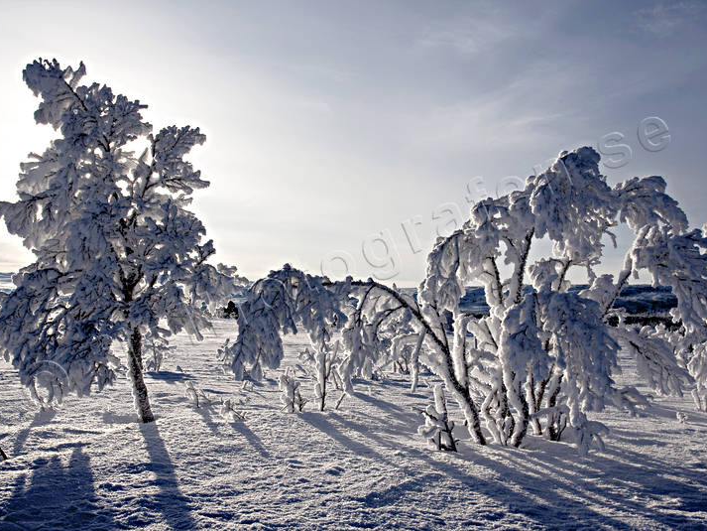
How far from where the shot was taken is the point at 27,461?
15.7 ft

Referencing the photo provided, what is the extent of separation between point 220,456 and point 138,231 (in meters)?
3.94

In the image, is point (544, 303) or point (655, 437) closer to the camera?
point (544, 303)

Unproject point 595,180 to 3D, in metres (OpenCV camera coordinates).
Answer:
(2.66, -0.94, 4.45)

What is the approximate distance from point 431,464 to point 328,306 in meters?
2.24

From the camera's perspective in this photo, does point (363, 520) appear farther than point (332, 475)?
No

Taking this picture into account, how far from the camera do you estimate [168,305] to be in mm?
6562

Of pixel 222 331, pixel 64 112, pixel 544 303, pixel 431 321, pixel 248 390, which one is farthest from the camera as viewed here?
pixel 222 331

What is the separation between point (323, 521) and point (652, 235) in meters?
4.61

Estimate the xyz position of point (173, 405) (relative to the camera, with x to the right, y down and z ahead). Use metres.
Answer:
(-3.93, 3.05, 8.69)

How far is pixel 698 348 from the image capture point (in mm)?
8574

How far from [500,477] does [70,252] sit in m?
6.67

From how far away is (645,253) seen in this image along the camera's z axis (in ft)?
14.6

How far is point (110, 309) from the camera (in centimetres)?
643

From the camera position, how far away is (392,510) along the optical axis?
3.67 meters

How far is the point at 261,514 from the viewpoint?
363cm

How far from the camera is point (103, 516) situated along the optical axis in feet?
11.7

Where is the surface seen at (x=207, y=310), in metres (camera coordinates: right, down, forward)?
(-2.76, 0.85, 7.55)

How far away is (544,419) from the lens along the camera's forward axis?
7.54 metres

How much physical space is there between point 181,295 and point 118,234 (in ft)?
4.81

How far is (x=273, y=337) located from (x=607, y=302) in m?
4.43

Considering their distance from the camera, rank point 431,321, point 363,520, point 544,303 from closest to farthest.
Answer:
point 363,520
point 544,303
point 431,321
